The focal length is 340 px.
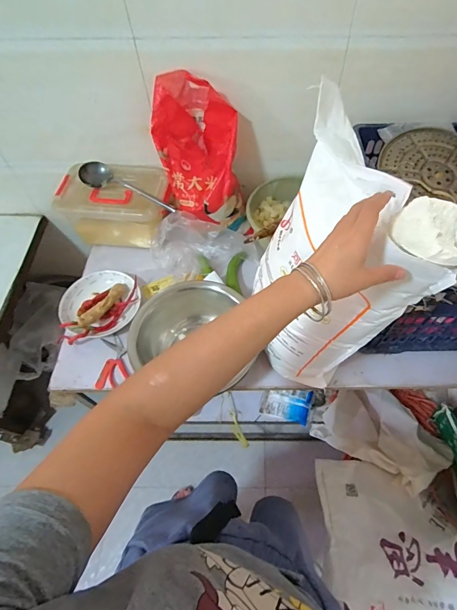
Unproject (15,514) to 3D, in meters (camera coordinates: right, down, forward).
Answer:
(-0.139, 0.138, 0.231)

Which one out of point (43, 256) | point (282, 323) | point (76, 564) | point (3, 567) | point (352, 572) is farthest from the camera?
point (43, 256)

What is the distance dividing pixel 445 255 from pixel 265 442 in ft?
4.037

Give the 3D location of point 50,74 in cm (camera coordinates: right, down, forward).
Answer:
(-47.8, -62.4, 97.5)

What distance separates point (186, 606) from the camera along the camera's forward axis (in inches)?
9.60

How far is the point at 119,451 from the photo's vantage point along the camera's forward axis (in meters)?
0.298

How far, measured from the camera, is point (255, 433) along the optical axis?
1.451 metres

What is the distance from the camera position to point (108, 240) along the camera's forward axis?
1.067 metres

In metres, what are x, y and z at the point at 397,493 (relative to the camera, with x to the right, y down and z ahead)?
(0.440, 0.489, 0.842)

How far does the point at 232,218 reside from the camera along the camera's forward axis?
960 millimetres

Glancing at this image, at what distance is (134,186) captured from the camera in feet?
2.988

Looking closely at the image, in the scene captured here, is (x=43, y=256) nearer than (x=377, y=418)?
No

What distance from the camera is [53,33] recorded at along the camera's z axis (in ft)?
2.921

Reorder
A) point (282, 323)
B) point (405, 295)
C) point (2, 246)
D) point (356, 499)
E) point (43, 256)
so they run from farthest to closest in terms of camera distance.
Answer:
point (43, 256) > point (2, 246) > point (356, 499) > point (405, 295) > point (282, 323)

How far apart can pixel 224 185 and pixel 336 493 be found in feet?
2.843

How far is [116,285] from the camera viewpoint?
36.07 inches

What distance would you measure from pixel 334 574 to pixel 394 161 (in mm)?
948

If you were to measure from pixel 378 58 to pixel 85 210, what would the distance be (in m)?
0.798

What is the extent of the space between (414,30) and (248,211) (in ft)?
1.732

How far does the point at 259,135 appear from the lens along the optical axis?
92.4cm

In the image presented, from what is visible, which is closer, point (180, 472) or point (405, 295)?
point (405, 295)

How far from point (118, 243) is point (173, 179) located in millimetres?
321

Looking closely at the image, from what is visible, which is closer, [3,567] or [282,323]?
[3,567]
